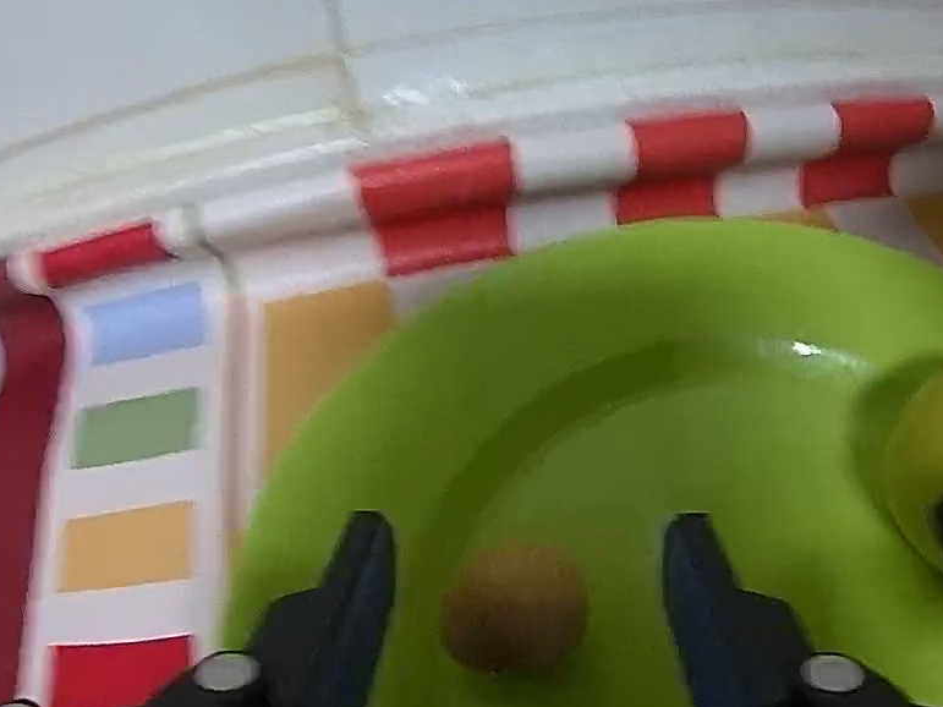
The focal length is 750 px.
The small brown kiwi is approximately 2.7 cm in width.
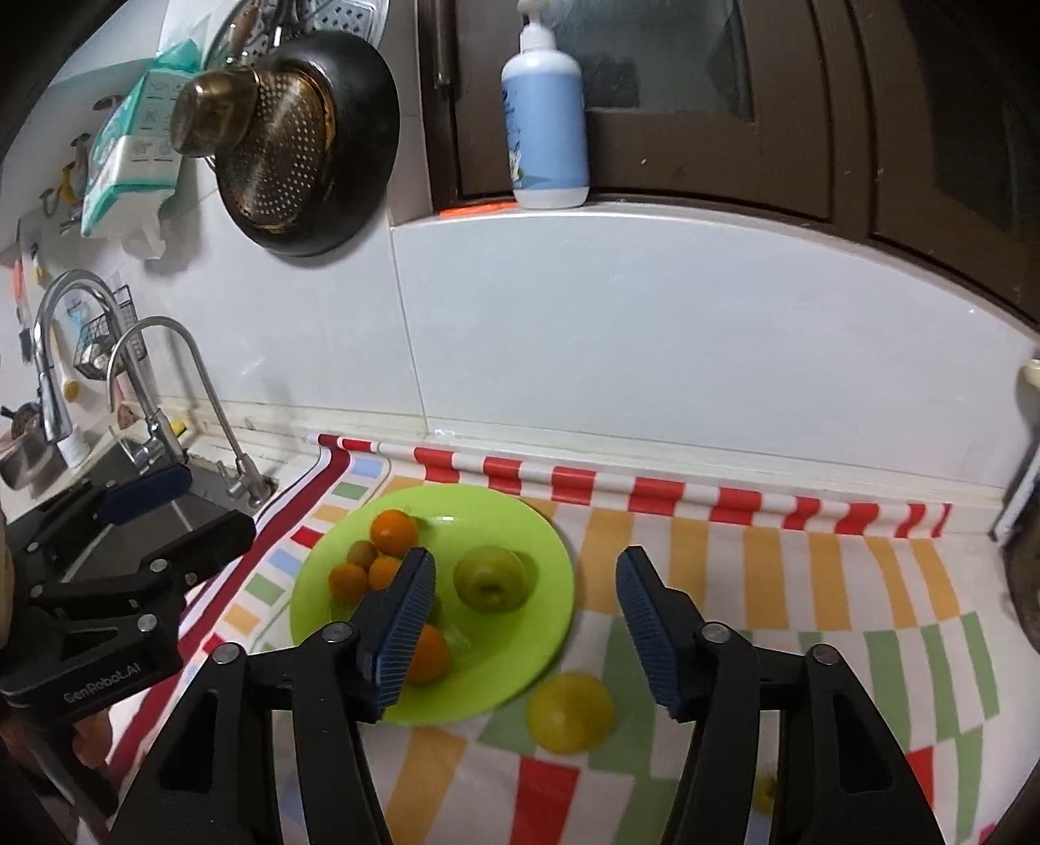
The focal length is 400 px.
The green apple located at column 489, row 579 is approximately 5.0 cm in width.
